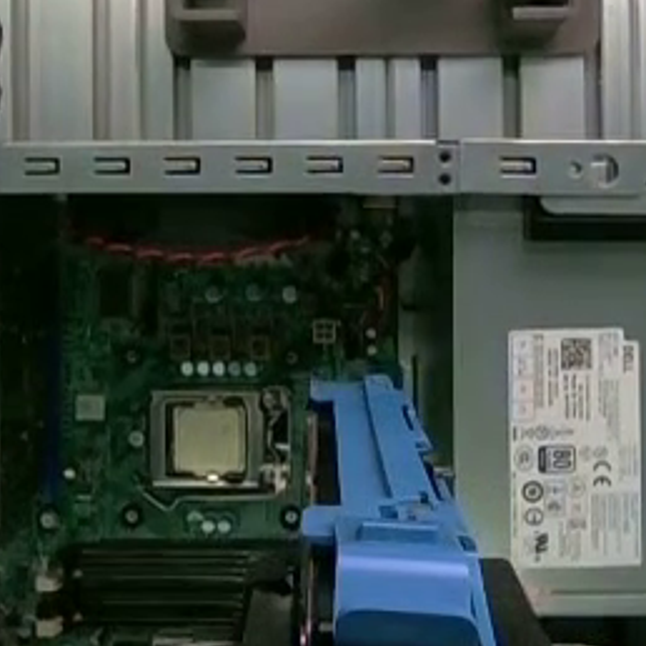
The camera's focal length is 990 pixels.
> To pick up the white sticker at <577, 376>, how wide is it across? (Unit: inches)
1.6
> Distance between the motherboard at <103, 366> and the white sticker at <577, 376> please
(Unit: inches)
9.2
> Need the white sticker at <577, 376>'s length. (Unit: inches)
3.0
